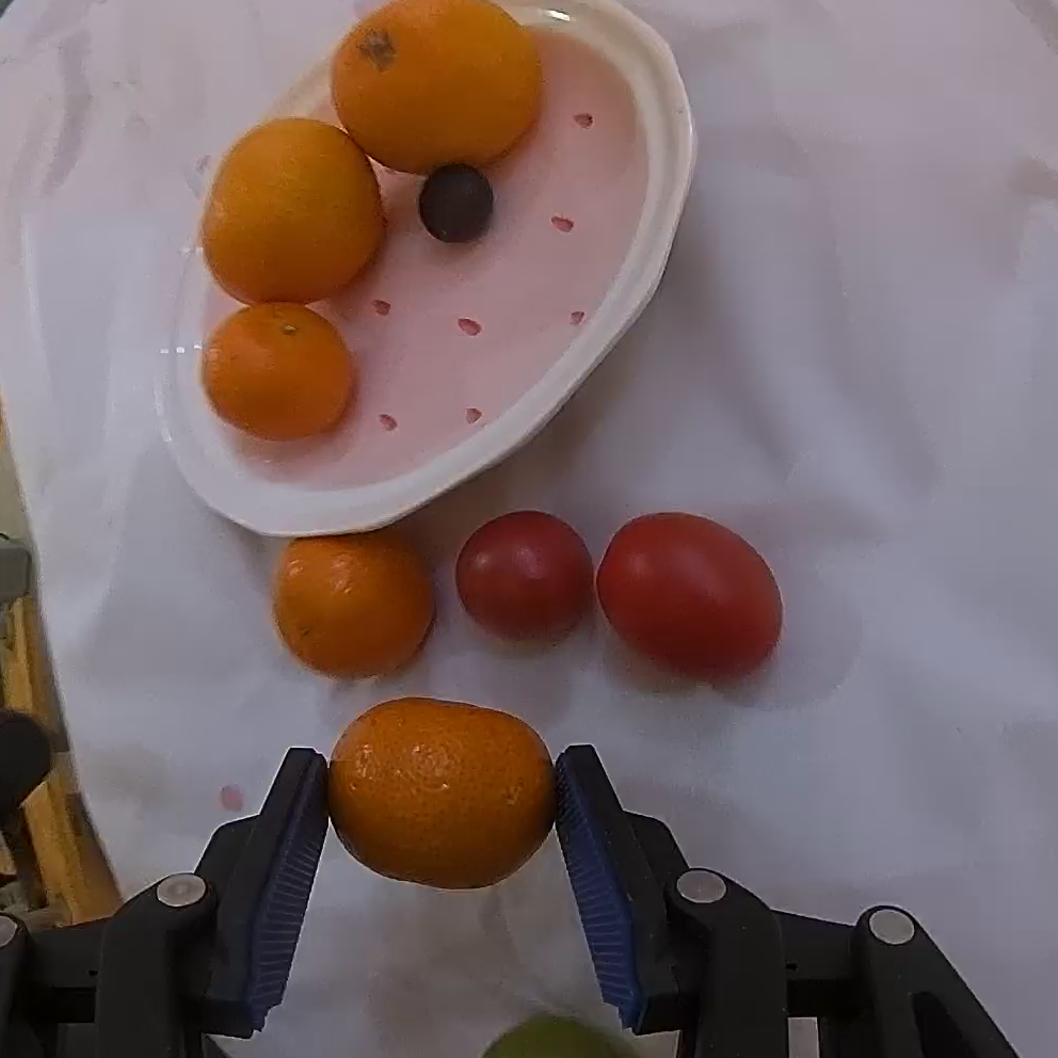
[request] If the camera were level and pointing due south, would the pink strawberry-patterned plate located at (298, 514) be toward the west or east?
[reply] east
[request] To push the loose mandarin located at (353, 602) off the farther of the photo's left and right edges, which side of it do I poke, right or left?
[reply] left
[request] If the photo were flipped upside down, which of the small dark fruit located at (458, 202) or the loose mandarin located at (353, 602) would end up nearer the top edge?
[reply] the loose mandarin
